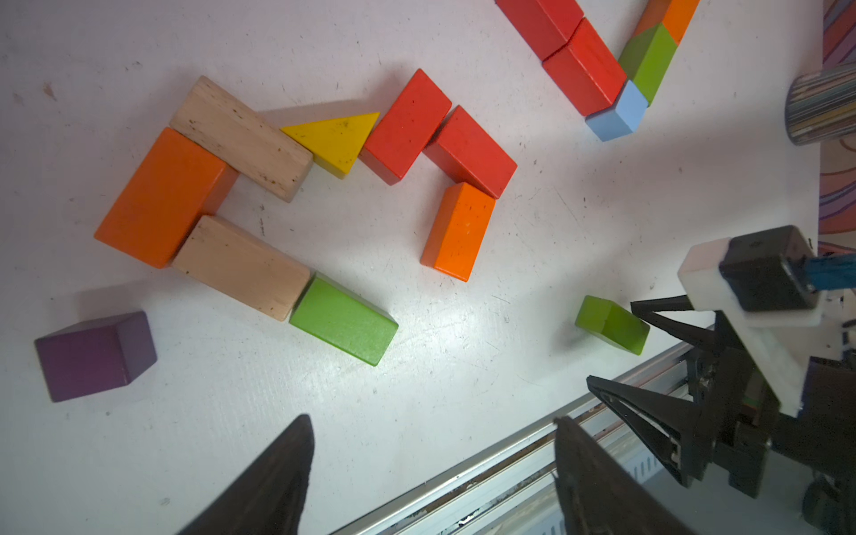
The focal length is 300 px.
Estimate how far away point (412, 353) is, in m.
0.23
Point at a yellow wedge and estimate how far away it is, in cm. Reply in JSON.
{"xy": [336, 141], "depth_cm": 17.0}
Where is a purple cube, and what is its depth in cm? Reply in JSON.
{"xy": [92, 355], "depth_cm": 14.1}
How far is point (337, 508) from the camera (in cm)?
22.1
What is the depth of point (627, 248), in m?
0.30
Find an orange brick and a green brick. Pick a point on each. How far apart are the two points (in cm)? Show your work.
Orange brick: pixel (458, 231), depth ~ 20.5 cm
Green brick: pixel (344, 318), depth ~ 18.2 cm
Gap across the image ~ 8.8 cm
Depth gap = 20.5 - 18.2 = 2.3 cm
Distance = sqrt(gap across the image**2 + depth gap**2) = sqrt(8.8**2 + 2.3**2) = 9.1 cm
